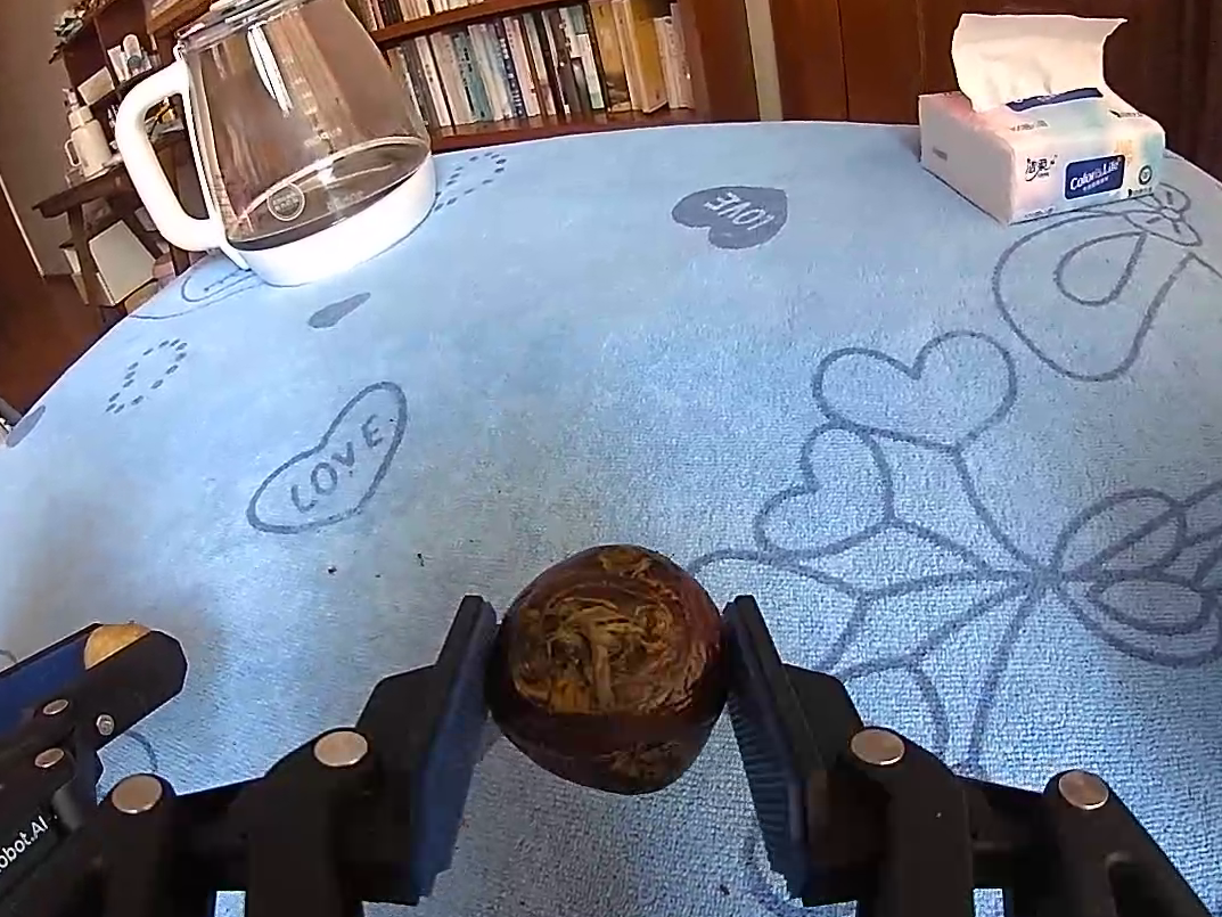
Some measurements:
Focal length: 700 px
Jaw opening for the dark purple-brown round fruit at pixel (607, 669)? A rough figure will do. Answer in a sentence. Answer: The width of the dark purple-brown round fruit at pixel (607, 669) is 4 cm.
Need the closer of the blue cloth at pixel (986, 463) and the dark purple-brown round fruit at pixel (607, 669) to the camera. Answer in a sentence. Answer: The blue cloth at pixel (986, 463) and the dark purple-brown round fruit at pixel (607, 669) differ in depth, and the closer of them is the dark purple-brown round fruit.
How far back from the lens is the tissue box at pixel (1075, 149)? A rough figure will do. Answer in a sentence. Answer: The distance from the camera to the tissue box at pixel (1075, 149) comes out to 28 cm.
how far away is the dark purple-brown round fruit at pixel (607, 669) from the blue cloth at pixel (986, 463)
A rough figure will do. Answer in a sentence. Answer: In the real scene, the blue cloth at pixel (986, 463) and the dark purple-brown round fruit at pixel (607, 669) are separated by 16 cm, point to point.
